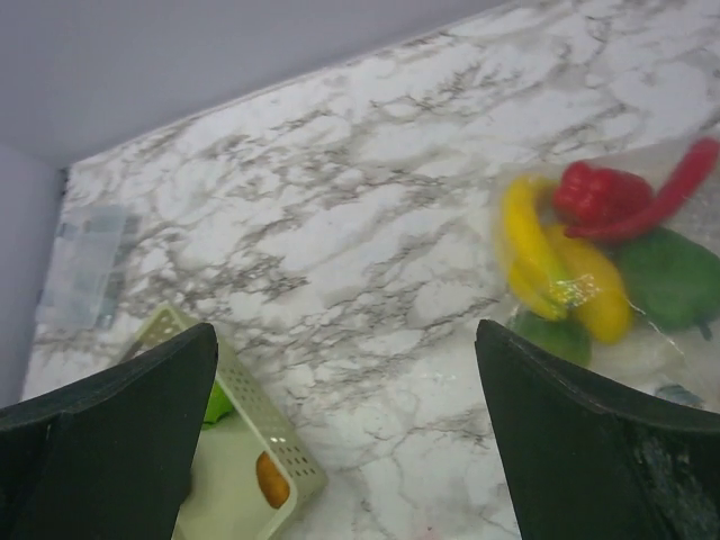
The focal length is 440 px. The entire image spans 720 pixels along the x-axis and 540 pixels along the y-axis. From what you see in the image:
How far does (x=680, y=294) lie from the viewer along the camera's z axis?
0.338 meters

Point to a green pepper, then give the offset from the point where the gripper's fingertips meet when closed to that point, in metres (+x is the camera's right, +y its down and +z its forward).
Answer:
(673, 276), offset (0.250, -0.017, 0.195)

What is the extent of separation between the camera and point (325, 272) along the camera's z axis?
0.556 metres

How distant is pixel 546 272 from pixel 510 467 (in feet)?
0.872

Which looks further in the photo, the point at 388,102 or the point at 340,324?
the point at 388,102

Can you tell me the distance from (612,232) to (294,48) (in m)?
0.502

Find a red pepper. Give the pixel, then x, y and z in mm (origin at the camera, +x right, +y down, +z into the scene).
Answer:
[602, 194], at (200, -65, 366)

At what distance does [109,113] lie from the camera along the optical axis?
0.752 meters

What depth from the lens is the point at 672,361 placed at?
1.259 feet

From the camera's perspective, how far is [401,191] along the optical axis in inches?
21.49

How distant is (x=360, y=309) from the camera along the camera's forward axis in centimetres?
52.1

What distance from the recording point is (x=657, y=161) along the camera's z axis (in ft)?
1.428

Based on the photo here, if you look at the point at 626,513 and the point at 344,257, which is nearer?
the point at 626,513

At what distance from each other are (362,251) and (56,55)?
0.536 meters

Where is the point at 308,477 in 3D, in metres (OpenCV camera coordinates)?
(-0.054, 0.206, 0.440)

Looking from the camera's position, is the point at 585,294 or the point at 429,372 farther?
the point at 429,372

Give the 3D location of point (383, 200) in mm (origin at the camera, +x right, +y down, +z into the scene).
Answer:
(25, -89, 552)

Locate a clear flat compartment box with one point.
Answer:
(88, 264)

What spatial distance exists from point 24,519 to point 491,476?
0.420 meters

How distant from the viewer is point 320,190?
59.7 centimetres
